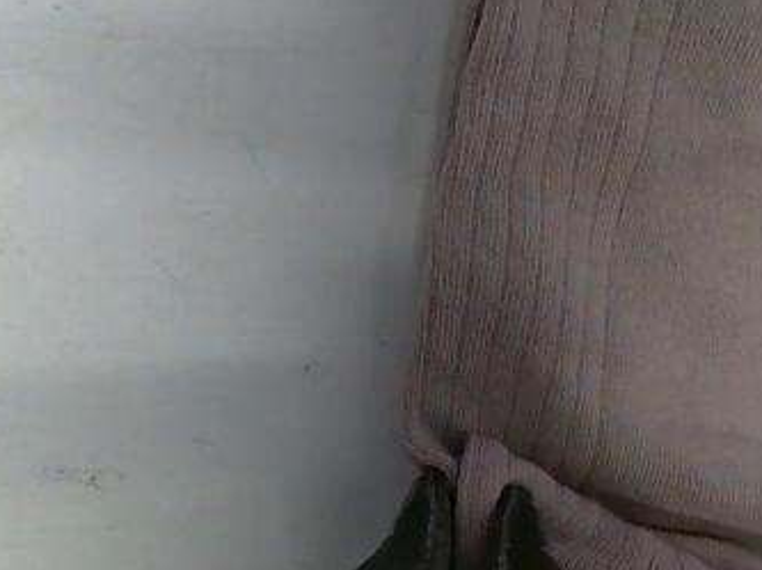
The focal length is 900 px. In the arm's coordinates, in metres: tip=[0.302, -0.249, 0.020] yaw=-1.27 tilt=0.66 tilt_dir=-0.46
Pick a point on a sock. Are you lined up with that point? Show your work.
Sock: at (692, 12)
Where the gripper would land if lowered straight down: (452, 471)
Gap right in the image ~ 0.039 m
Gap up in the image ~ 0.076 m
Image right, in the arm's axes = (cos(yaw), sin(yaw)) = (cos(-1.27), sin(-1.27)) = (0.296, -0.955)
Image up, in the arm's axes = (-sin(yaw), cos(yaw)) = (0.955, 0.296)
Move = gap right * image right + gap up * image up = 0.039 * (0.296, -0.955) + 0.076 * (0.955, 0.296) = (0.084, -0.015) m
Target = tip + move = (0.302, -0.249) + (0.084, -0.015) = (0.386, -0.264) m
Length of the move = sqrt(0.084**2 + (-0.015)**2) = 0.085 m
Lined up (within 0.02 m)? 0.085 >= 0.02, so no
